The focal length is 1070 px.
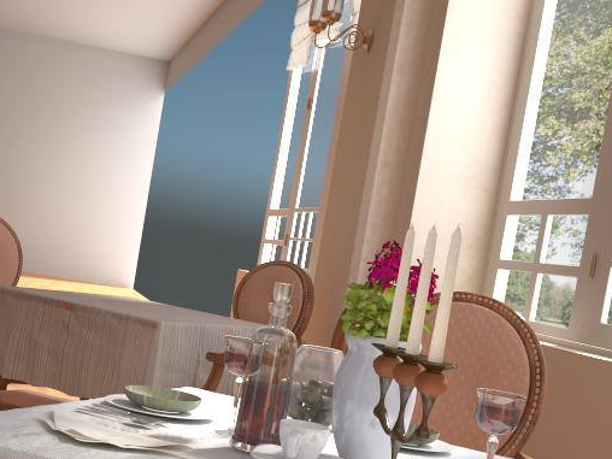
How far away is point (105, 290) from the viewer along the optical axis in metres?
16.6

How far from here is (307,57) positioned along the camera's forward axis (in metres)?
7.92

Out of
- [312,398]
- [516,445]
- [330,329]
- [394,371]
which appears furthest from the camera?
[330,329]

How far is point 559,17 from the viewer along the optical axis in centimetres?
422

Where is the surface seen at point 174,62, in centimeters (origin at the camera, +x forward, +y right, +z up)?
(1799, -221, 279)

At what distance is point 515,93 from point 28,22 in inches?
549

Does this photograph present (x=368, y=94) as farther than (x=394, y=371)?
Yes

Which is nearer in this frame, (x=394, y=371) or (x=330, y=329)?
(x=394, y=371)

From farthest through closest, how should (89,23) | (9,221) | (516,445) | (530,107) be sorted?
(9,221) > (89,23) > (530,107) > (516,445)

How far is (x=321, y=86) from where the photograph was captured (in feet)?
25.1

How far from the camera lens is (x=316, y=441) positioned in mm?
1282

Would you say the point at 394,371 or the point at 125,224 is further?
the point at 125,224

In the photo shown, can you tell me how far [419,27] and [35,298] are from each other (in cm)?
198

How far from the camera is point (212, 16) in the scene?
564 inches

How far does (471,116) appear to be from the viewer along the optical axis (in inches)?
174

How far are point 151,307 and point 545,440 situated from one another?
149 centimetres

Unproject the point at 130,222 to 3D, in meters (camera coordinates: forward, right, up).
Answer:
(18.53, -3.06, 0.13)

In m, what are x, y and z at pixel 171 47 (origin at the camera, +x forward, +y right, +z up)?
(17.30, -2.16, 2.91)

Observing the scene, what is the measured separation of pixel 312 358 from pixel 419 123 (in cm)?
307

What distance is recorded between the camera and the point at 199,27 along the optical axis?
15.3m

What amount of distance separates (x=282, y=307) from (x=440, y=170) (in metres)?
3.07

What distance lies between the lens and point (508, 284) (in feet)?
13.8

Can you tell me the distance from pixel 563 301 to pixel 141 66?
15.5 meters
